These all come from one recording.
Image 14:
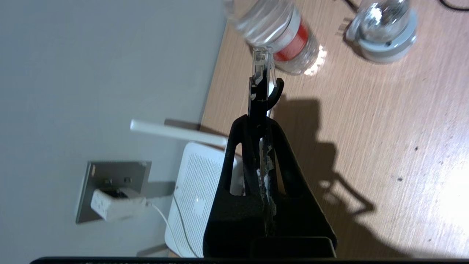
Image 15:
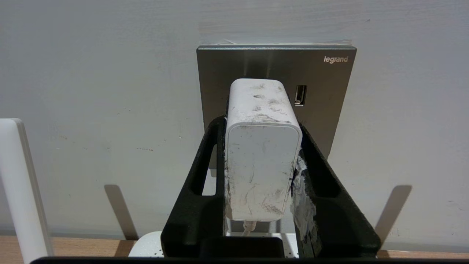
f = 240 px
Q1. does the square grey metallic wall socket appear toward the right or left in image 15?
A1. right

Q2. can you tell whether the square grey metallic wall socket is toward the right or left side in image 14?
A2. left

